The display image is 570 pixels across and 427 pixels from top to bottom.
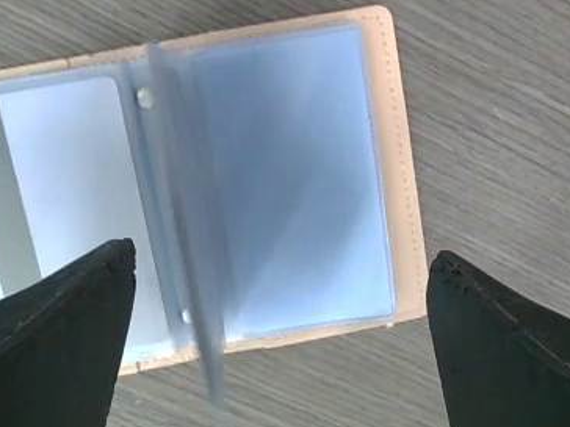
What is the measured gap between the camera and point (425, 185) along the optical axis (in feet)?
0.672

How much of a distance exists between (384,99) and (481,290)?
0.097 metres

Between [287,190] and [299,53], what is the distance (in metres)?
0.043

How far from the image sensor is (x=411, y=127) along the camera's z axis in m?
0.200

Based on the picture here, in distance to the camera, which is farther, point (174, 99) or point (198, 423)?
point (198, 423)

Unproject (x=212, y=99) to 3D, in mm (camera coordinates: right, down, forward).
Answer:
(-23, -36, 191)

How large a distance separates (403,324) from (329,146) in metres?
0.068

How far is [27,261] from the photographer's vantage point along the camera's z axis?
19.1cm

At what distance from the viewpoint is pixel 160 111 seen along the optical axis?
0.189m

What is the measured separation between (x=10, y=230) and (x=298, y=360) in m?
0.103

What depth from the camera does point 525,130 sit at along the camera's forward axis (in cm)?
20.3

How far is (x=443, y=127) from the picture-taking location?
0.201 meters

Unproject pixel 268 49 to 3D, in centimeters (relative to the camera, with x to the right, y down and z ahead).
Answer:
(-0.5, -5.1, 19.0)

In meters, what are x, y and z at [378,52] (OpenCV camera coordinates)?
(0.030, -0.051, 0.193)

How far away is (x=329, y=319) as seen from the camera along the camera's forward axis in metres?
0.206

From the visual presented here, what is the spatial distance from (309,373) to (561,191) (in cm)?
10.7

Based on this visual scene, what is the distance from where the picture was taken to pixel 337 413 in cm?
22.0

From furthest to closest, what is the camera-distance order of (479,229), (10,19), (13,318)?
(479,229), (10,19), (13,318)

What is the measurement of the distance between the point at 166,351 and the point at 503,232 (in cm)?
12.1

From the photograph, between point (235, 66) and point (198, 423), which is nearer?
point (235, 66)

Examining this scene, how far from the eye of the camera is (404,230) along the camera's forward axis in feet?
0.677

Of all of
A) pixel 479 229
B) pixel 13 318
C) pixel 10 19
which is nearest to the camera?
pixel 13 318
